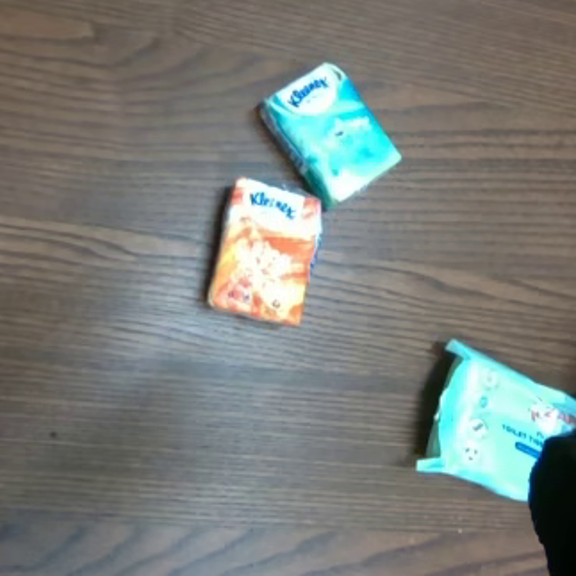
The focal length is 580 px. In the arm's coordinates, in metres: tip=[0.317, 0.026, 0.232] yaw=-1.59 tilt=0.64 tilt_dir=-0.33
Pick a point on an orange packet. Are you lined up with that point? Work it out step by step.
Orange packet: at (271, 230)
Going straight down, the gripper lands at: (159, 378)
Gap right in the picture ≈ 0.056 m
Gap up in the picture ≈ 0.082 m
Picture right, in the arm's axes = (cos(yaw), sin(yaw)) = (cos(-1.59), sin(-1.59)) = (-0.019, -1.000)
Picture up, in the arm's axes = (-sin(yaw), cos(yaw)) = (1.000, -0.019)
Move = gap right * picture right + gap up * picture up = 0.056 * (-0.019, -1.000) + 0.082 * (1.000, -0.019) = (0.081, -0.058) m
New position = tip + move = (0.317, 0.026) + (0.081, -0.058) = (0.398, -0.032) m
Length of the move = sqrt(0.081^2 + (-0.058)^2) = 0.100 m
Lined up (within 0.02 m)? 0.100 >= 0.02, so no
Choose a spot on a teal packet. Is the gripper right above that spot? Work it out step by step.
Teal packet: at (500, 414)
Going straight down, the gripper lands at: (159, 378)
Gap right in the picture ≈ 0.199 m
Gap up in the picture ≈ -0.020 m
Picture right, in the arm's axes = (cos(yaw), sin(yaw)) = (cos(-1.59), sin(-1.59)) = (-0.019, -1.000)
Picture up, in the arm's axes = (-sin(yaw), cos(yaw)) = (1.000, -0.019)
Move = gap right * picture right + gap up * picture up = 0.199 * (-0.019, -1.000) + (-0.020) * (1.000, -0.019) = (-0.024, -0.199) m
New position = tip + move = (0.317, 0.026) + (-0.024, -0.199) = (0.293, -0.173) m
Length of the move = sqrt((-0.024)^2 + (-0.199)^2) = 0.200 m
Lined up (within 0.02 m)? 0.200 >= 0.02, so no
